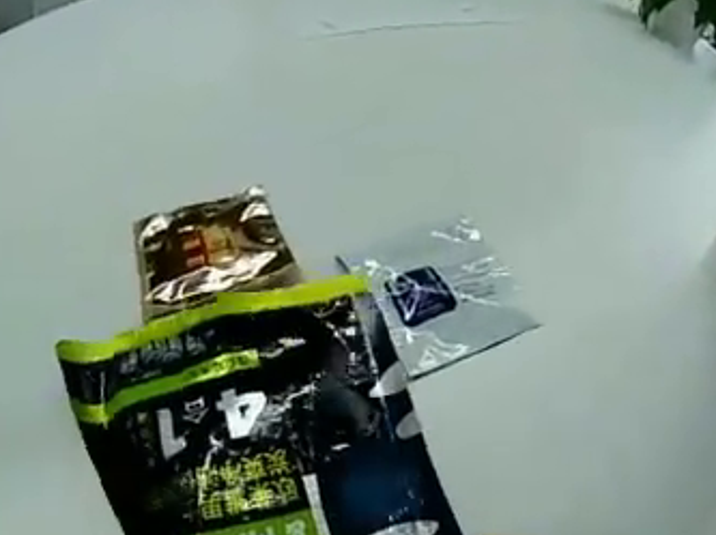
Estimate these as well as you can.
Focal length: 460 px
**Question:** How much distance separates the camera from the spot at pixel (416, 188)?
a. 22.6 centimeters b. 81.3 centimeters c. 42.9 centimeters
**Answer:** a

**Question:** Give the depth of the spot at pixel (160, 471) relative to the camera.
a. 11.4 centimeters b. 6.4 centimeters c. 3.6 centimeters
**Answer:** a

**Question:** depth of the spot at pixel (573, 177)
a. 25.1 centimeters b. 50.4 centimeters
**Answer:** a

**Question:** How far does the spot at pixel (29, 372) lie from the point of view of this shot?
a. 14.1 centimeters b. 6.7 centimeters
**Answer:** a

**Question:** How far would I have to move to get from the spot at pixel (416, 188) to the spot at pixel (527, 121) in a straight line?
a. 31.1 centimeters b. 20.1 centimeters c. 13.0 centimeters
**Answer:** c

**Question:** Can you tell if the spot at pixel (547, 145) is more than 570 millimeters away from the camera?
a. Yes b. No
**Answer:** b

